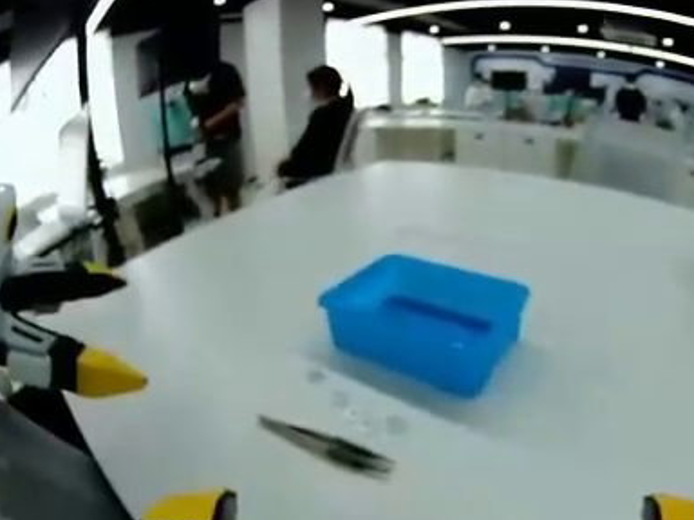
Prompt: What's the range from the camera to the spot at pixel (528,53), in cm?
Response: 478.9 cm.

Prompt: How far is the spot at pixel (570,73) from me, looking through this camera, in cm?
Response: 436.0 cm.

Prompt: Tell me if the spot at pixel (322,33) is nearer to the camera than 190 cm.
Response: No.

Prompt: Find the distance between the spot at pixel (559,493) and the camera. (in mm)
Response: 185 mm.

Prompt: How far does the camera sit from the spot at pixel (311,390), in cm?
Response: 32.0 cm.

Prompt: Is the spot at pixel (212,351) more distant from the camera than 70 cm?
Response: No.

